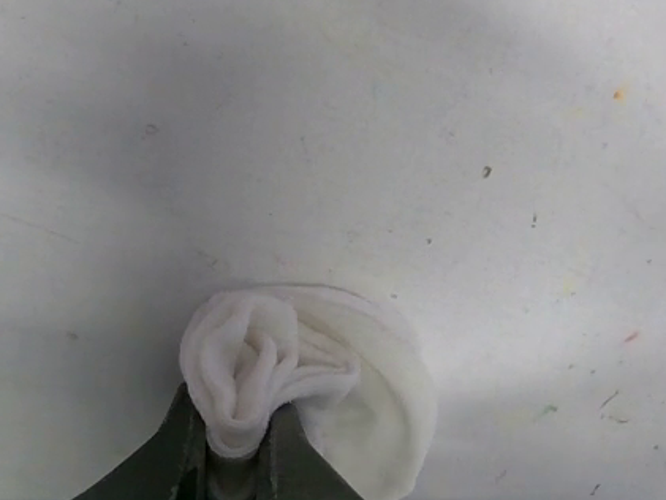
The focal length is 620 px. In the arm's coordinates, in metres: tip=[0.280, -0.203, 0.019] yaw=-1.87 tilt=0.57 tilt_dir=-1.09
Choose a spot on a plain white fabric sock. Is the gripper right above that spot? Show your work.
Plain white fabric sock: pixel (326, 352)
Where the gripper would land: (225, 374)
Error right in the image: about 0.026 m
Error up in the image: about 0.005 m
Image right, in the arm's axes = (cos(yaw), sin(yaw)) = (cos(-1.87), sin(-1.87)) = (-0.295, -0.956)
Image up, in the arm's axes = (-sin(yaw), cos(yaw)) = (0.956, -0.295)
Move = error right * image right + error up * image up = 0.026 * (-0.295, -0.956) + 0.005 * (0.956, -0.295) = (-0.003, -0.026) m
Goal = tip + move = (0.280, -0.203) + (-0.003, -0.026) = (0.277, -0.229) m
Length of the move = sqrt((-0.003)^2 + (-0.026)^2) = 0.026 m
Lined up (within 0.02 m)? 0.026 >= 0.02, so no
